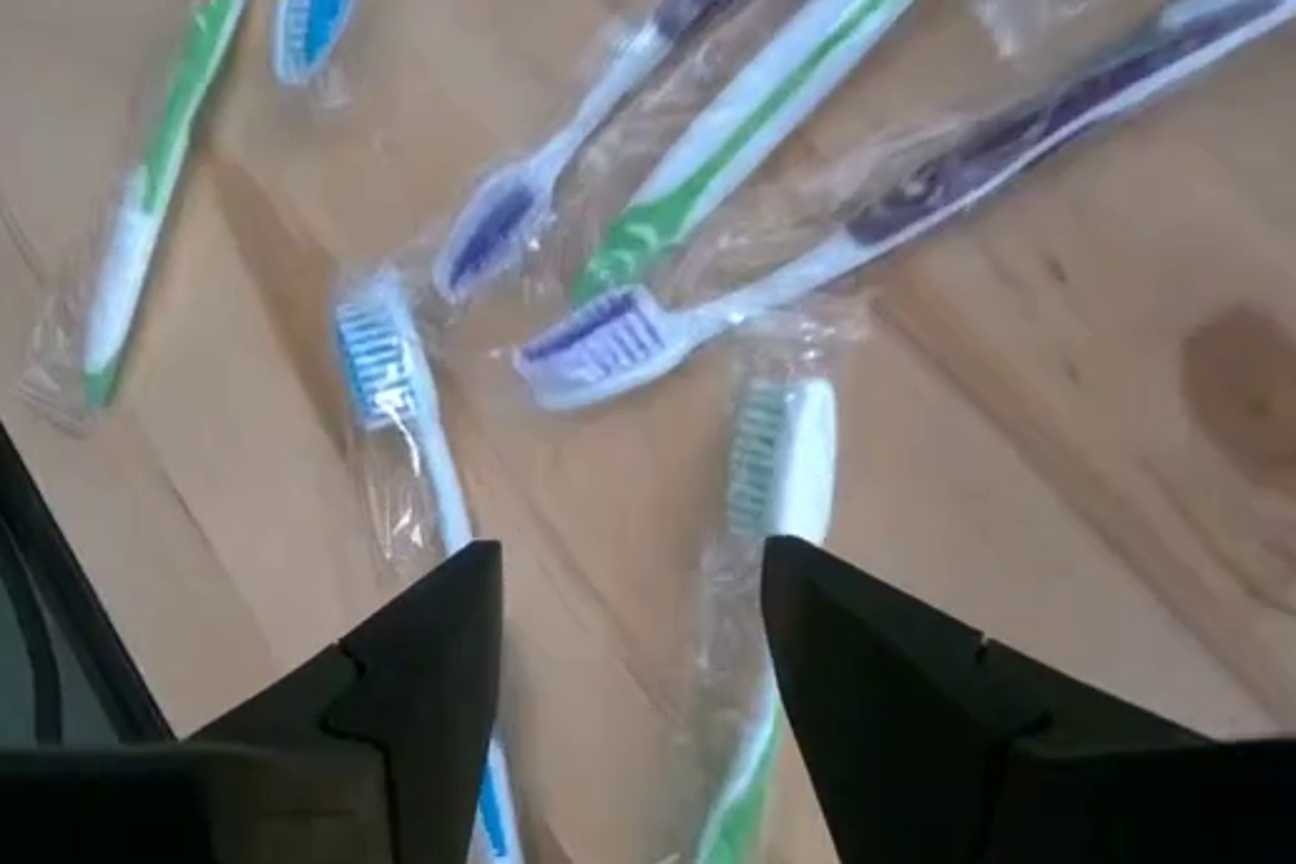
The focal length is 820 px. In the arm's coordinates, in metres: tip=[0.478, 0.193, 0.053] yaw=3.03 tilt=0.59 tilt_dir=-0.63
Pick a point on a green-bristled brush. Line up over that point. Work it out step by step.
Green-bristled brush: at (764, 503)
Where the gripper would land: (759, 506)
Error right in the picture: about 0.001 m
Error up in the picture: about 0.000 m
Picture right, in the arm's axes = (cos(yaw), sin(yaw)) = (cos(3.03), sin(3.03)) = (-0.994, 0.111)
Picture up, in the arm's axes = (-sin(yaw), cos(yaw)) = (-0.111, -0.994)
Move = error right * picture right + error up * picture up = 0.001 * (-0.994, 0.111) + 0.000 * (-0.111, -0.994) = (-0.001, 0.000) m
New position = tip + move = (0.478, 0.193) + (-0.001, 0.000) = (0.477, 0.193) m
Distance to move = sqrt((-0.001)^2 + 0.000^2) = 0.001 m
Already lined up (within 0.02 m)? 0.001 < 0.02, so yes
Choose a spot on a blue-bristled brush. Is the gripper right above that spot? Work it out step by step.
Blue-bristled brush: at (395, 365)
Where the gripper would land: (759, 506)
Error right in the picture: about -0.076 m
Error up in the picture: about 0.026 m
Picture right, in the arm's axes = (cos(yaw), sin(yaw)) = (cos(3.03), sin(3.03)) = (-0.994, 0.111)
Picture up, in the arm's axes = (-sin(yaw), cos(yaw)) = (-0.111, -0.994)
Move = error right * picture right + error up * picture up = -0.076 * (-0.994, 0.111) + 0.026 * (-0.111, -0.994) = (0.073, -0.034) m
New position = tip + move = (0.478, 0.193) + (0.073, -0.034) = (0.551, 0.159) m
Distance to move = sqrt(0.073^2 + (-0.034)^2) = 0.081 m
Lined up (within 0.02 m)? 0.081 >= 0.02, so no
